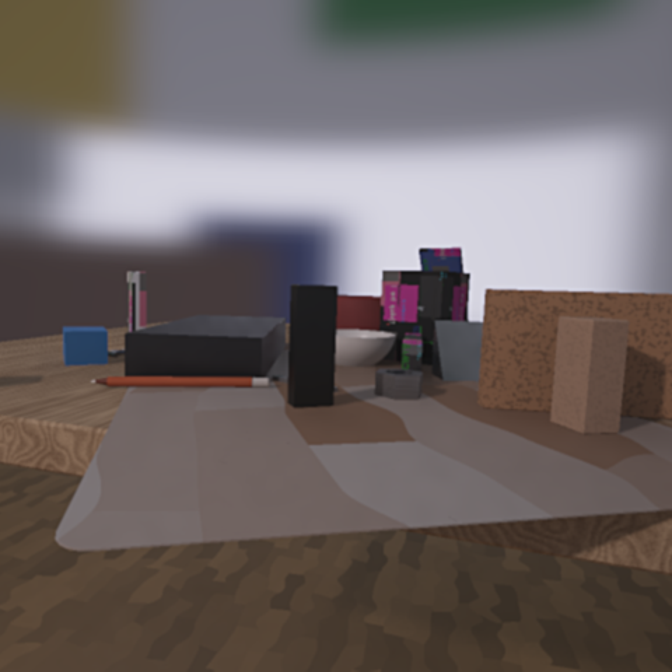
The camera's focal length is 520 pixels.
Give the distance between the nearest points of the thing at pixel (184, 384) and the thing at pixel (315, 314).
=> 2.0 in
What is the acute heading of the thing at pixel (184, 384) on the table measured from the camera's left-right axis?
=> 11 deg
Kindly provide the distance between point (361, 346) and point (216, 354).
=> 6.0 in
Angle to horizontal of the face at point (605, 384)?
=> 90 deg
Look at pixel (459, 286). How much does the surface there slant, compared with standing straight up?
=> 0 deg
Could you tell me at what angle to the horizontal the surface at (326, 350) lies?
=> 90 deg
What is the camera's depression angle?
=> 6 deg
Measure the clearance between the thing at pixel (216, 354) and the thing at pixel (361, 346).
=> 1.4 in
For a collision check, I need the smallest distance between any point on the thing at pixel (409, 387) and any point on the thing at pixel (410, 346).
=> 1.8 in
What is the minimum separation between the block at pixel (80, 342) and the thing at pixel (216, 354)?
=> 1.7 in
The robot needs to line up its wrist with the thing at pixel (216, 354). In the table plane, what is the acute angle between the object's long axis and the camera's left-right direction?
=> 89 deg
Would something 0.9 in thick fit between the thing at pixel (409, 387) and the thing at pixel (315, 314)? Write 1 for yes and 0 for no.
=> 1
